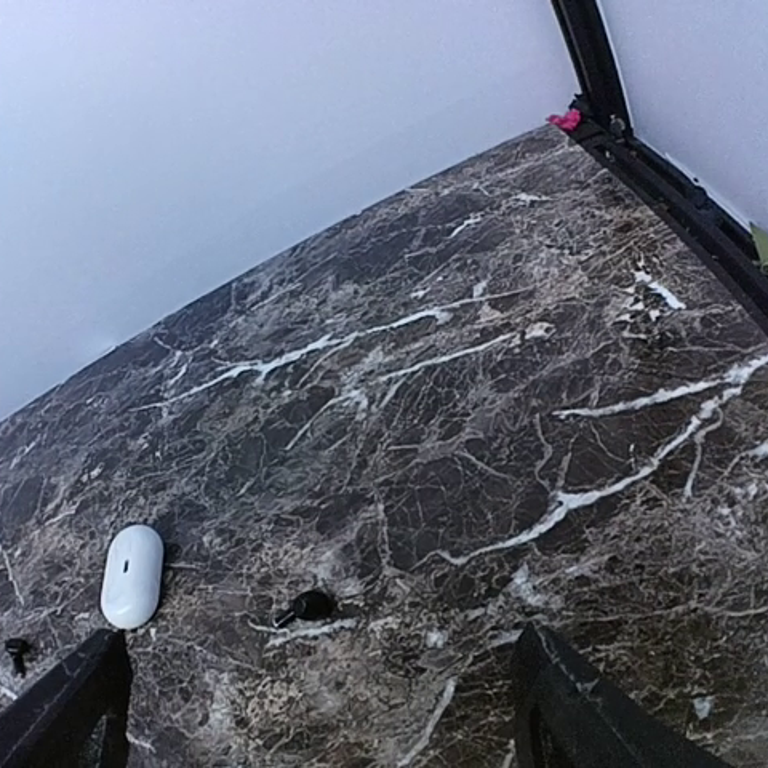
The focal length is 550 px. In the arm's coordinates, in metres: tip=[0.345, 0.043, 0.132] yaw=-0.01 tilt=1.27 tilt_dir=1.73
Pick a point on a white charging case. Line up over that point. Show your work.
White charging case: at (130, 596)
Where the gripper would land: (484, 729)
Offset right in the image ≈ -0.184 m
Offset up in the image ≈ 0.086 m
Image right, in the arm's axes = (cos(yaw), sin(yaw)) = (cos(-0.01), sin(-0.01)) = (1.000, -0.010)
Image up, in the arm's axes = (-sin(yaw), cos(yaw)) = (0.010, 1.000)
Move = offset right × image right + offset up × image up = -0.184 × (1.000, -0.010) + 0.086 × (0.010, 1.000) = (-0.183, 0.088) m
Goal = tip + move = (0.345, 0.043) + (-0.183, 0.088) = (0.162, 0.131) m
Length of the move = √((-0.183)² + 0.088²) = 0.203 m
Lined up before moving (within 0.02 m)? 0.203 ≥ 0.02, so no
